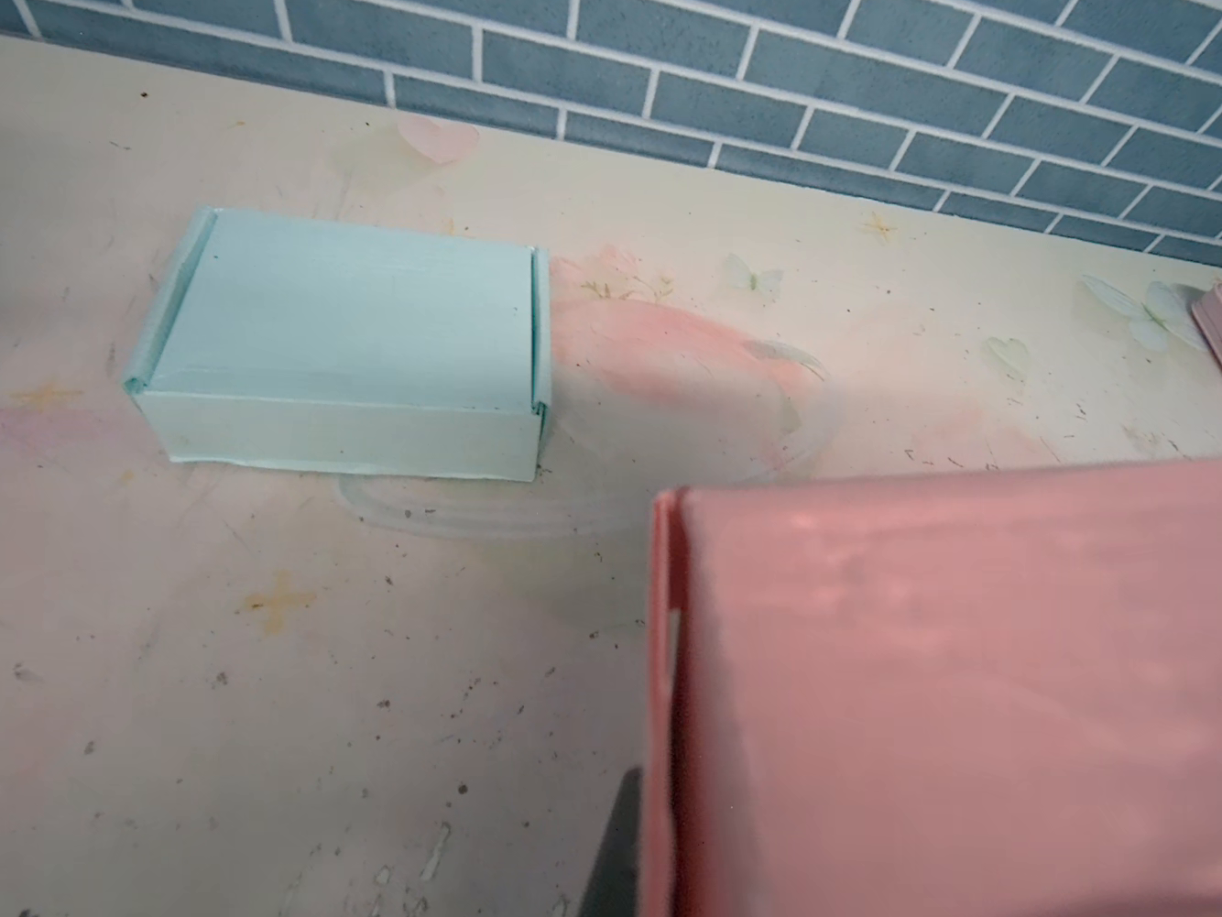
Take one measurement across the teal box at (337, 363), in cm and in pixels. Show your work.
Physical span ~ 11.3 cm
Edges: (330, 472), (348, 224)
Span in the image = sqrt((348 - 330)**2 + (472 - 224)**2) = 249 px
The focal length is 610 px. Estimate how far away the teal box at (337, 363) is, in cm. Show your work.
Depth = focal length * physical span / span in the image = 610 * 11.3 / 249 = 27.7 cm
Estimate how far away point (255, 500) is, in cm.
25.9
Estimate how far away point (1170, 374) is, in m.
0.486
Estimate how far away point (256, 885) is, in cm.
19.4
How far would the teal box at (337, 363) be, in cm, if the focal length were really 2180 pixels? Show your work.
Depth = focal length * physical span / span in the image = 2180 * 11.3 / 249 = 98.9 cm
